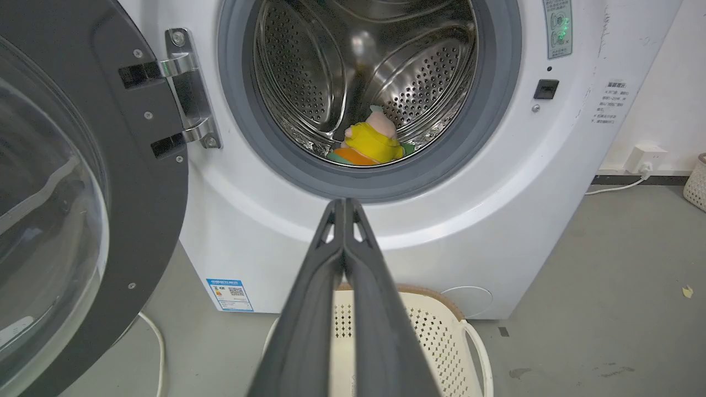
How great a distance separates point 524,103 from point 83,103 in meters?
0.45

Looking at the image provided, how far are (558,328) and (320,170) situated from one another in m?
0.60

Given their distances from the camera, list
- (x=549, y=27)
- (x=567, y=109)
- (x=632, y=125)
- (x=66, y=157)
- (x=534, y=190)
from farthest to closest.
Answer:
(x=632, y=125), (x=534, y=190), (x=567, y=109), (x=549, y=27), (x=66, y=157)

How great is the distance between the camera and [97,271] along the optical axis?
8.49 inches

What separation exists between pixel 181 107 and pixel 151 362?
1.704 feet

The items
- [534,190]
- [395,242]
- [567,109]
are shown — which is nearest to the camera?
[567,109]

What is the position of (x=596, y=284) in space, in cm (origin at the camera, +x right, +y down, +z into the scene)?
(60.8, 22.7, 61.9)

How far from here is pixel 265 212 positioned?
422 millimetres

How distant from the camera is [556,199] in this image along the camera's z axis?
356mm

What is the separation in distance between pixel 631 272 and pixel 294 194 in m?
0.87

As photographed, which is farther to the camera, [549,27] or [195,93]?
[195,93]

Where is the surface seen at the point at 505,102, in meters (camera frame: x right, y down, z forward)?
(0.186, -0.106, 0.309)

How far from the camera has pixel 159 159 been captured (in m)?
0.29

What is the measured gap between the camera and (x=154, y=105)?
27.0 cm

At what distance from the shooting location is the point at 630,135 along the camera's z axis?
83.7cm

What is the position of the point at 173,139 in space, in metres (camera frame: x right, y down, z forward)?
(-0.200, -0.060, 0.304)

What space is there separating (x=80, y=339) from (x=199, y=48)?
335 millimetres

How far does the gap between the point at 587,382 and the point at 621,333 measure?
0.16m

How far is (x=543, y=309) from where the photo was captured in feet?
1.90

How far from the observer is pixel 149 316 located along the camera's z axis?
597 millimetres

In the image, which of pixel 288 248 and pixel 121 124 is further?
pixel 288 248

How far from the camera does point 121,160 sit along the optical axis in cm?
25.7

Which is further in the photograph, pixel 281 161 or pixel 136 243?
pixel 281 161
